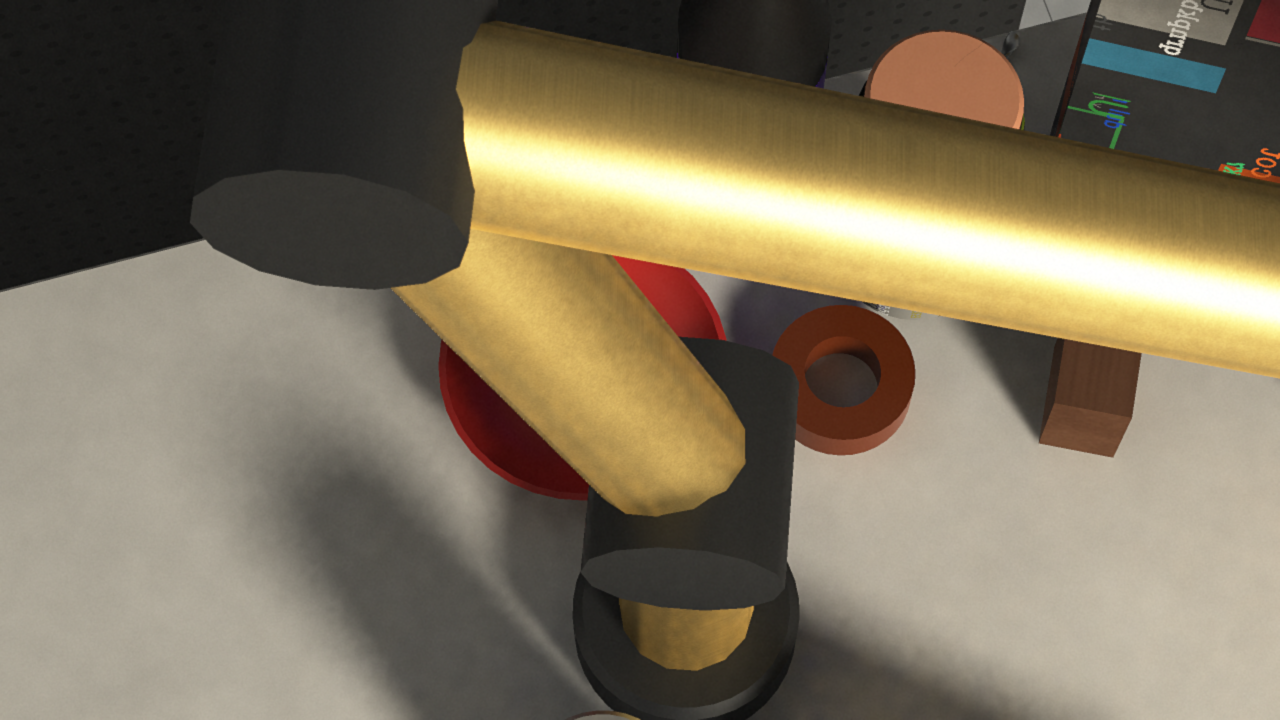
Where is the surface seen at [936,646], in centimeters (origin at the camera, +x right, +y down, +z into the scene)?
(12.1, 11.7, 108.0)

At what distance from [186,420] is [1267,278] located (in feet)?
1.799

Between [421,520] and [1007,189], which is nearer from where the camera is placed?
[1007,189]

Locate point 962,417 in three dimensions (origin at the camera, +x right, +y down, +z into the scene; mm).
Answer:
(136, 24, 1117)

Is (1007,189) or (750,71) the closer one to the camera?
(1007,189)

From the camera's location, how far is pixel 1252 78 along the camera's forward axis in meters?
0.979

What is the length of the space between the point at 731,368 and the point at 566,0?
0.775 meters

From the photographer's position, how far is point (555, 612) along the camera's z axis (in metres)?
1.086

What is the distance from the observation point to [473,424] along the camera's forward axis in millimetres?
1100

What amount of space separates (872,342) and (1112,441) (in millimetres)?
107

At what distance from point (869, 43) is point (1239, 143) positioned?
2.565ft

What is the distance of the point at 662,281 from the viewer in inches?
44.24

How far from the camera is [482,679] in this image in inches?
42.35

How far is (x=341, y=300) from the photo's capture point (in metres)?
1.139

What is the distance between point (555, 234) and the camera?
0.671 metres

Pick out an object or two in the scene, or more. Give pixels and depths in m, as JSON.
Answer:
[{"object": "block", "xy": [1089, 397], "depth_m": 1.070}]

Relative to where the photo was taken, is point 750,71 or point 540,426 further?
point 750,71

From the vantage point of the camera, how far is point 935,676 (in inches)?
42.33
